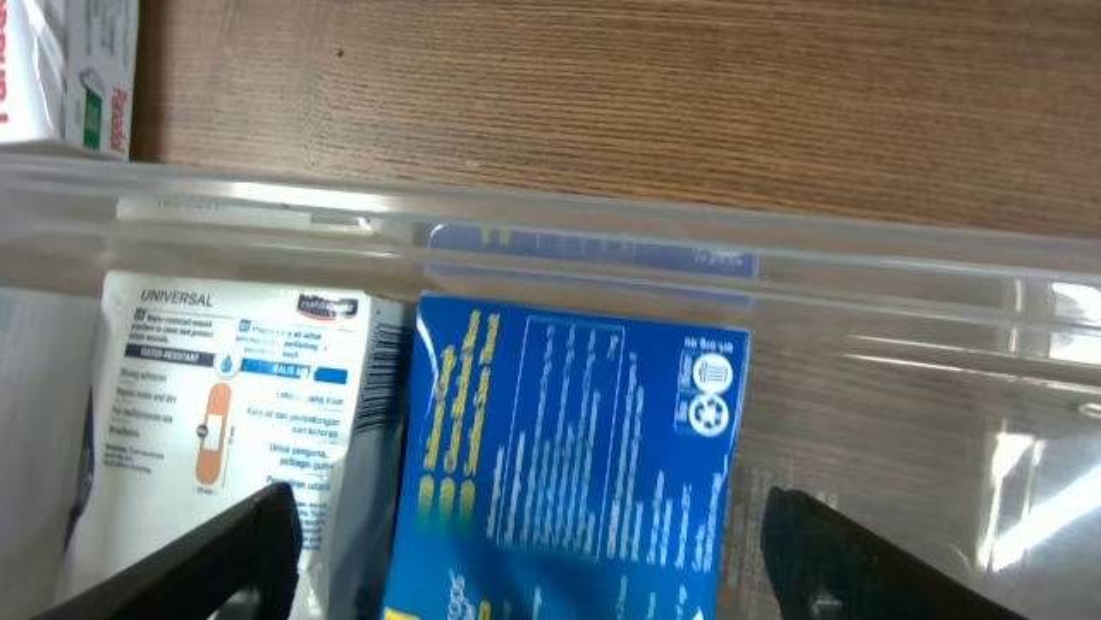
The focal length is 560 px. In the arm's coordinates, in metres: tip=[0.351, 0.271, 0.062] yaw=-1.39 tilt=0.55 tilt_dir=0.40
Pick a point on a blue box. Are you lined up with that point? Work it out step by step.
Blue box: pixel (575, 407)
Spot straight below the gripper: (564, 476)
Error right in the picture: about 0.003 m
Error up in the picture: about 0.016 m
Picture right, in the arm's axes = (cos(yaw), sin(yaw)) = (cos(-1.39), sin(-1.39)) = (0.180, -0.984)
Picture up, in the arm's axes = (-sin(yaw), cos(yaw)) = (0.984, 0.180)
Move = error right * picture right + error up * picture up = 0.003 * (0.180, -0.984) + 0.016 * (0.984, 0.180) = (0.016, 0.000) m
Target = tip + move = (0.351, 0.271) + (0.016, 0.000) = (0.367, 0.271) m
Distance to move = sqrt(0.016^2 + 0.000^2) = 0.016 m
Lined up (within 0.02 m)? 0.016 < 0.02, so yes
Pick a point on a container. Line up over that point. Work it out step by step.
Container: pixel (922, 412)
Spot straight below the gripper: (564, 476)
Error right in the picture: about 0.095 m
Error up in the picture: about 0.013 m
Picture right, in the arm's axes = (cos(yaw), sin(yaw)) = (cos(-1.39), sin(-1.39)) = (0.180, -0.984)
Picture up, in the arm's axes = (-sin(yaw), cos(yaw)) = (0.984, 0.180)
Move = error right * picture right + error up * picture up = 0.095 * (0.180, -0.984) + 0.013 * (0.984, 0.180) = (0.030, -0.091) m
Target = tip + move = (0.351, 0.271) + (0.030, -0.091) = (0.381, 0.180) m
Distance to move = sqrt(0.030^2 + (-0.091)^2) = 0.096 m
Lined up before moving (within 0.02 m)? 0.096 >= 0.02, so no
